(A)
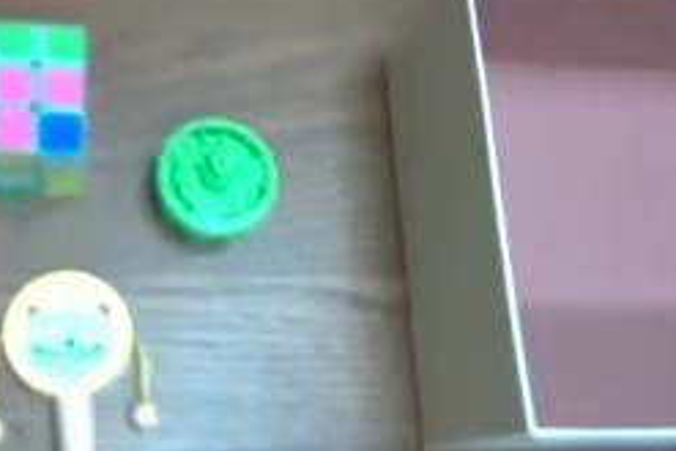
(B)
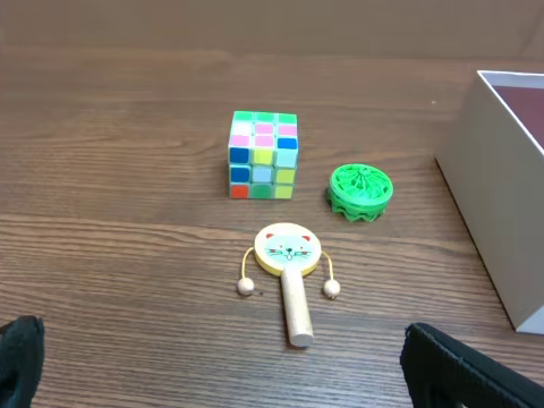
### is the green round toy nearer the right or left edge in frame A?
left

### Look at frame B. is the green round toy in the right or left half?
right

